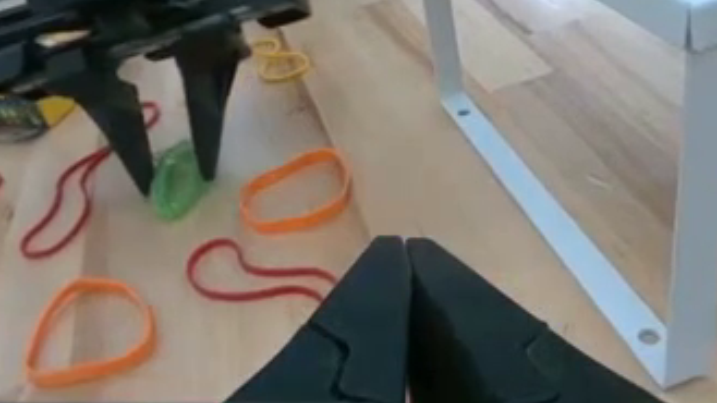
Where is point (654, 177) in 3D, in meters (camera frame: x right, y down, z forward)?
(0.130, -0.011, 0.312)

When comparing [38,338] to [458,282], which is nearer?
[458,282]

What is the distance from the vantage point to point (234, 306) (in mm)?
304

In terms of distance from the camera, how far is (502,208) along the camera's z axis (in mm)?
318

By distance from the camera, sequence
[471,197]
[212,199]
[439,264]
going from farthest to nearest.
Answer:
[212,199] → [471,197] → [439,264]

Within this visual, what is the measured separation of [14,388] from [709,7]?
28.6 cm

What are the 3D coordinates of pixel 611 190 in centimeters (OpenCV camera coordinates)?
(11.1, -0.5, 31.1)

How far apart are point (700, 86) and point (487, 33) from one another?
304 millimetres

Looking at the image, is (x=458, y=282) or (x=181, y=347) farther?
(x=181, y=347)

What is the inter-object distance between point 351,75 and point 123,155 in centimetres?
15.1

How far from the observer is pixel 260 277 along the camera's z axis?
315 mm

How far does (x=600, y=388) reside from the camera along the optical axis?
64mm

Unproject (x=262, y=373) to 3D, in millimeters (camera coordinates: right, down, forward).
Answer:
(-9, 16, 67)

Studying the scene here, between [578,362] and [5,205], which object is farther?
[5,205]

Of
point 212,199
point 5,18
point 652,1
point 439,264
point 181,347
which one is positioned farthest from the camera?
point 5,18

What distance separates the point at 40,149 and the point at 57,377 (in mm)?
216

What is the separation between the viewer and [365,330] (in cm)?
7.5

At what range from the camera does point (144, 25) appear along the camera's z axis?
34.4cm

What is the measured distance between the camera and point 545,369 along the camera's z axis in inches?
2.65

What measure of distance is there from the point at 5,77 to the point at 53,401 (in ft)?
0.590

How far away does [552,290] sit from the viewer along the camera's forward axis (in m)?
0.274

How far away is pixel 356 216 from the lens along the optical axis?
335 millimetres

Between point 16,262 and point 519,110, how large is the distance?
0.899 ft
